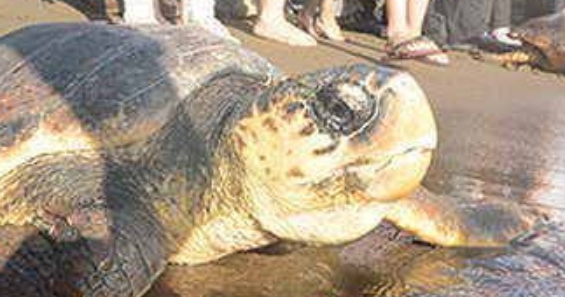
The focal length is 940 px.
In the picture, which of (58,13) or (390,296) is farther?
(58,13)

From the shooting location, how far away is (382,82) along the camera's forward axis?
1.57 meters

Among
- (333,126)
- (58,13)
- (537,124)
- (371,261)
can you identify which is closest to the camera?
(333,126)

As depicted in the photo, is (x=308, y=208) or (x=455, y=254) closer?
(x=308, y=208)

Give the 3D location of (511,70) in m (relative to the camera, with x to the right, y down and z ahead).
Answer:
(1.55, -0.52, 6.41)

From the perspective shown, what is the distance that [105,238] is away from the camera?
5.17 ft

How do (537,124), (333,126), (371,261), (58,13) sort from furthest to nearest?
(58,13)
(537,124)
(371,261)
(333,126)

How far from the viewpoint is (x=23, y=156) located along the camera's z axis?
189 centimetres

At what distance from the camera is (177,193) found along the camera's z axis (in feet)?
5.88

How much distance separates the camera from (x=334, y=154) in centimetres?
158

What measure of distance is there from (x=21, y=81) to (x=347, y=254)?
31.4 inches

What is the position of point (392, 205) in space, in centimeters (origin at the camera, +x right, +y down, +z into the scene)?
(21, 11, 179)

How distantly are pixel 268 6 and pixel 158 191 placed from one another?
3320 millimetres

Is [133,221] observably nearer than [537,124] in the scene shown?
Yes

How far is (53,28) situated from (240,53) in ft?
1.67

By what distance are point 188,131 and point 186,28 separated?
511 mm

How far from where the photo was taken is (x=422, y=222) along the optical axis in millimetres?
1967

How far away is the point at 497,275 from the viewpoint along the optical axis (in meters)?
1.86

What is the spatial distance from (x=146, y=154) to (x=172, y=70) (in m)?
0.22

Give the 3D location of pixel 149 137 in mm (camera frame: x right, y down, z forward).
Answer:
(-270, -23, 1909)

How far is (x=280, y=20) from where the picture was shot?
510cm

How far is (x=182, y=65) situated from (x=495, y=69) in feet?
14.7

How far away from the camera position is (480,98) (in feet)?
15.4
